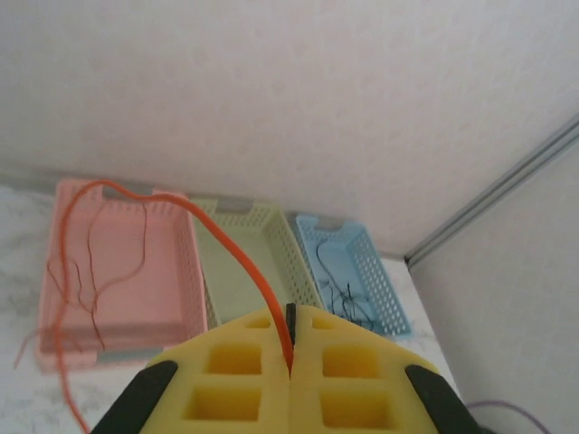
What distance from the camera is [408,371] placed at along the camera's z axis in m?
0.06

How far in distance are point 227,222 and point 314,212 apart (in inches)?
8.40

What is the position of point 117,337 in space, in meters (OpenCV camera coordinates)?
(-0.257, 0.183, 0.527)

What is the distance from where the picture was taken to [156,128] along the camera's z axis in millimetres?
589

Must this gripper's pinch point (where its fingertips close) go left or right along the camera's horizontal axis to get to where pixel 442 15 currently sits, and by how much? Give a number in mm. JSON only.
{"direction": "right", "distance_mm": 224}

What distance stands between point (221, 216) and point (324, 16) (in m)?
0.41

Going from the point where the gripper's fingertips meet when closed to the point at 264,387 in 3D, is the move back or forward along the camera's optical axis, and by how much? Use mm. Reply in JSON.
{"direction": "back", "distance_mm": 37}

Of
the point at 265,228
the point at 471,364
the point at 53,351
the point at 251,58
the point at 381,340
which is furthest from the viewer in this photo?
the point at 471,364

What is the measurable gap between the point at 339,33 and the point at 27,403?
2.102ft

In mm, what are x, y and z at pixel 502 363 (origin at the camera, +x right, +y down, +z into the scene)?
(491, 338, 798)

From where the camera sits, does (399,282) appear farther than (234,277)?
Yes

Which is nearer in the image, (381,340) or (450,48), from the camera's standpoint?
(381,340)

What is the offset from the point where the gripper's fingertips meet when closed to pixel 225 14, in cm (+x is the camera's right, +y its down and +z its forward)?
(-8.4, -29.8, 37.0)

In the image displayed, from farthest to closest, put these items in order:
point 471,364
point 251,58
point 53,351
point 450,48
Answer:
point 471,364, point 450,48, point 251,58, point 53,351

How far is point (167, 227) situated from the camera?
0.69 meters

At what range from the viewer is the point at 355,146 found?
2.265 ft

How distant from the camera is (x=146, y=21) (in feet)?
1.51

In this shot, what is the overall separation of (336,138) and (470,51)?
0.840ft

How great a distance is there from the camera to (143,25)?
463 millimetres

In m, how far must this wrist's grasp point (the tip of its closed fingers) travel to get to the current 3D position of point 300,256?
0.62

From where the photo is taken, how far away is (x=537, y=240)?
0.79 meters

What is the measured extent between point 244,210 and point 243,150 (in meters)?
0.14

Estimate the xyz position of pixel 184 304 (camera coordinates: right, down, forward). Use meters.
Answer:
(-0.177, 0.150, 0.599)

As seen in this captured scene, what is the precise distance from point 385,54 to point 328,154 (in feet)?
0.69

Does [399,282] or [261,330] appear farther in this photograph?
[399,282]

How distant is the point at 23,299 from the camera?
0.50m

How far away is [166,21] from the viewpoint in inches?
18.20
